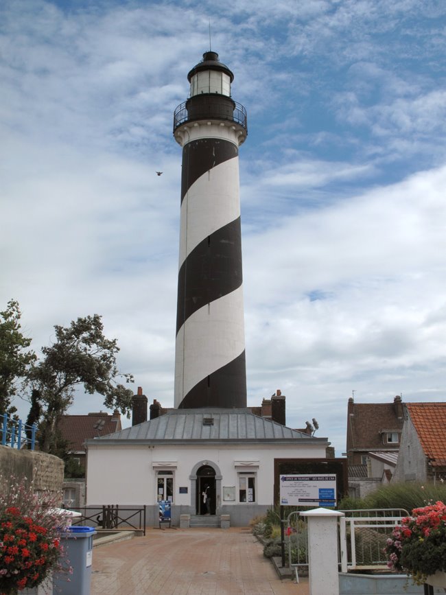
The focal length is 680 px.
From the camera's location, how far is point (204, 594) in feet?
34.6

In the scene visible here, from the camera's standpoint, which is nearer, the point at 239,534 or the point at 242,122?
the point at 239,534

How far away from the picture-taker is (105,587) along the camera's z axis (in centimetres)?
1117

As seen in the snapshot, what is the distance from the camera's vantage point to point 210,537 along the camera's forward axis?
21.1 meters

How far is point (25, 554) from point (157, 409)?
25.3 meters

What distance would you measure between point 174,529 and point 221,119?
17.7 m

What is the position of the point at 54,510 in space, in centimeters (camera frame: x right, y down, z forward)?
(-215, 271, 867)

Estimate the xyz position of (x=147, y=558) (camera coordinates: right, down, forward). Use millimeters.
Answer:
(-1662, 5716, 14922)

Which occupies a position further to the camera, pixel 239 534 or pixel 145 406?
pixel 145 406

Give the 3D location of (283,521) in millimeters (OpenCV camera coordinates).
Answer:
(1181, 4349, 13234)

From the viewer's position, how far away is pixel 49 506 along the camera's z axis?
859 centimetres

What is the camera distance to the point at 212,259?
97.0 ft

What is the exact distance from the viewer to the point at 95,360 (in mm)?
32500

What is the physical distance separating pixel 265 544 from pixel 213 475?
10.7 metres

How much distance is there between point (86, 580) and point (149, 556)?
5.98 metres

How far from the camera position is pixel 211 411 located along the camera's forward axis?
93.2 ft

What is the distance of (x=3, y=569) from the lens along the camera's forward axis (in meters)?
7.05

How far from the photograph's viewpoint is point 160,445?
87.5ft

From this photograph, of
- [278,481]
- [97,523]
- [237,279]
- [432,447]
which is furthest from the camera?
[237,279]

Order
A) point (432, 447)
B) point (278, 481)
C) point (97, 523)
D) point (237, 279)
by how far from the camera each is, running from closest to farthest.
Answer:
point (278, 481)
point (432, 447)
point (97, 523)
point (237, 279)

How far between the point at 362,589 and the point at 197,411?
59.5 ft

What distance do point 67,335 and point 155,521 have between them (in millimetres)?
10771

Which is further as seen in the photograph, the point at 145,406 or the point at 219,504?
the point at 145,406
